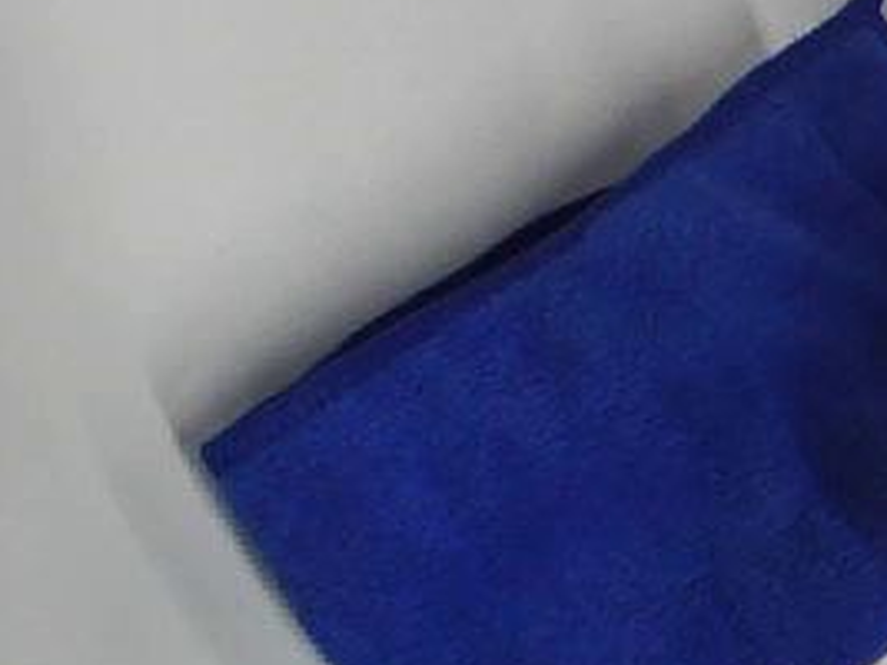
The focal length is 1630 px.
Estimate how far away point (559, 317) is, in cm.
29.8
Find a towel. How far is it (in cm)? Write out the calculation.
Pixel: (656, 573)
Edge pixels: (565, 211), (874, 664)
Size in pixels = √((874 - 565)² + (664 - 211)²) = 548 px
Real size ≈ 10.2 cm
Distance from the camera = focal length × real size / size in pixels = 1630 × 10.2 / 548 = 30.3 cm
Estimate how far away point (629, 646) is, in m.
0.299
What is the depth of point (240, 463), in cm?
28.6
